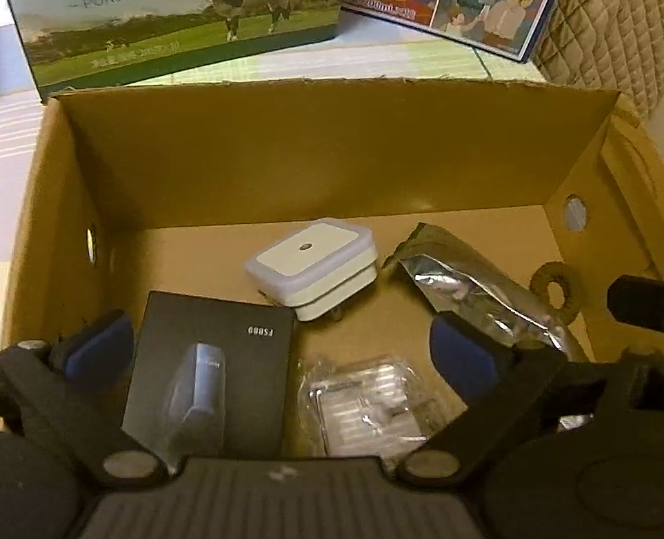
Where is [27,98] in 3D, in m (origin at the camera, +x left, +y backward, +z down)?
(0.258, -0.364, -0.139)

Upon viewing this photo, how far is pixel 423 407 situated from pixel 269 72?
298 mm

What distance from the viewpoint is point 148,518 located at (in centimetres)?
5.2

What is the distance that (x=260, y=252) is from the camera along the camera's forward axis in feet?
1.062

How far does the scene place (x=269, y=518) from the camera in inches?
2.18

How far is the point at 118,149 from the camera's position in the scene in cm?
25.0

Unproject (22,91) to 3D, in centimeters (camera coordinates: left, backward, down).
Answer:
(26.8, -36.6, -14.8)

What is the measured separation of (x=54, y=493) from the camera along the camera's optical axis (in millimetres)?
53

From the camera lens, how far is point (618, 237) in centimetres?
30.0

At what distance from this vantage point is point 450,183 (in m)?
0.335

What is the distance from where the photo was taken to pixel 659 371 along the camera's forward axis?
0.084 metres

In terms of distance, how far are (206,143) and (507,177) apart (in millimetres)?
205

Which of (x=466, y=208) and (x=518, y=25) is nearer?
(x=466, y=208)

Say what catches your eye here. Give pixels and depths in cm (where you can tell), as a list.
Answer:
- crinkled silver foil pouch (475, 293): 27.8 cm
- white square plastic lidded container (311, 269): 26.7 cm
- clear plastic packet (365, 403)
- flat black rectangular package (214, 375): 24.8 cm
- brown braided ring (564, 280)
- open brown cardboard box (332, 154): 28.7 cm

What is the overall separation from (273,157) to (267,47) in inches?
7.52

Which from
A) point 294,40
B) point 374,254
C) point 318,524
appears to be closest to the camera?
point 318,524

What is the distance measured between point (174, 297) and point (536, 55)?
543 millimetres

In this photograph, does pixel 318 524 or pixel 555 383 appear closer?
pixel 318 524
